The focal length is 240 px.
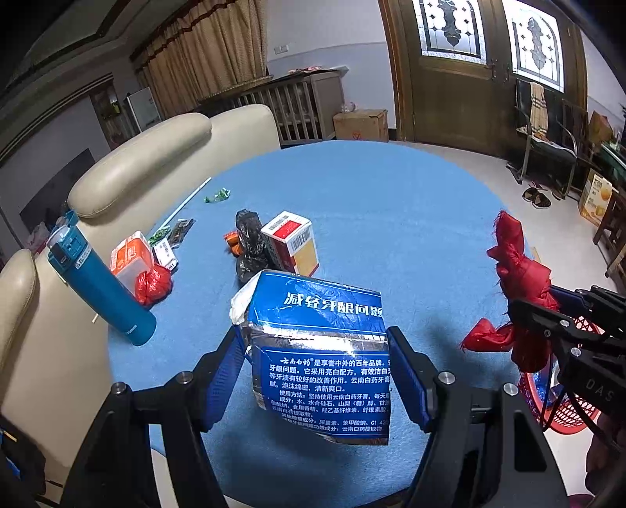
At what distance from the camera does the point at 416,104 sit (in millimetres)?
1890

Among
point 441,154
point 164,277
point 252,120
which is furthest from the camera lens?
point 441,154

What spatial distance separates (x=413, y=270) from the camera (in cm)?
30.4

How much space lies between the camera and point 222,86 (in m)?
2.392

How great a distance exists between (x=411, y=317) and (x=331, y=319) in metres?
0.187

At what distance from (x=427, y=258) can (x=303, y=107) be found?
6.769 ft

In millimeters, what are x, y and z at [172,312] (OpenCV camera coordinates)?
(-226, 70, 336)

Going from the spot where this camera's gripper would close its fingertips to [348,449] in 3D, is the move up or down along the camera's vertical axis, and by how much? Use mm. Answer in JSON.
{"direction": "down", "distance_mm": 134}

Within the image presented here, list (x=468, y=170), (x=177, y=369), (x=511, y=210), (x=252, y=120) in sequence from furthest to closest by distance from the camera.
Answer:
(x=468, y=170) → (x=511, y=210) → (x=252, y=120) → (x=177, y=369)

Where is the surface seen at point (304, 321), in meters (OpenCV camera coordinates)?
(-0.003, 0.024, 0.106)

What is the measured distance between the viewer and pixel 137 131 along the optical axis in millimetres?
2834

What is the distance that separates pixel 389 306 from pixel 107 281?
37.6 cm

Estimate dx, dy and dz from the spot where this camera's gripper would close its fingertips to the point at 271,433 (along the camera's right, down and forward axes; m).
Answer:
(-0.041, 0.130, 0.067)

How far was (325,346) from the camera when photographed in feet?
0.326

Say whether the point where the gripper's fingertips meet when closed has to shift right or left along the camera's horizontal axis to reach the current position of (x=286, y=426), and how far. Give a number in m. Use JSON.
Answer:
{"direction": "left", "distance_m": 0.026}

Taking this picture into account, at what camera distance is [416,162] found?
52.4 cm

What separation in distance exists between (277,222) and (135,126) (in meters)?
4.554

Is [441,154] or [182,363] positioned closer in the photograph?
[182,363]

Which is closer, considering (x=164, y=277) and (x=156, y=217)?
(x=164, y=277)

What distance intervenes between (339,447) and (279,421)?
0.066m

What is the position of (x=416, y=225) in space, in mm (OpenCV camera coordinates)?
(171, -71, 365)

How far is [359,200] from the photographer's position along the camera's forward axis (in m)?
0.441

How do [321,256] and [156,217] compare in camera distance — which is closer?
[321,256]

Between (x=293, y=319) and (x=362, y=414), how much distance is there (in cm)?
5.3

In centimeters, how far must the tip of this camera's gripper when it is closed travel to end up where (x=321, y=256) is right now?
23.1

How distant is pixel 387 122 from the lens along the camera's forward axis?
2.151 m

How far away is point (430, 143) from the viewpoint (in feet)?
7.012
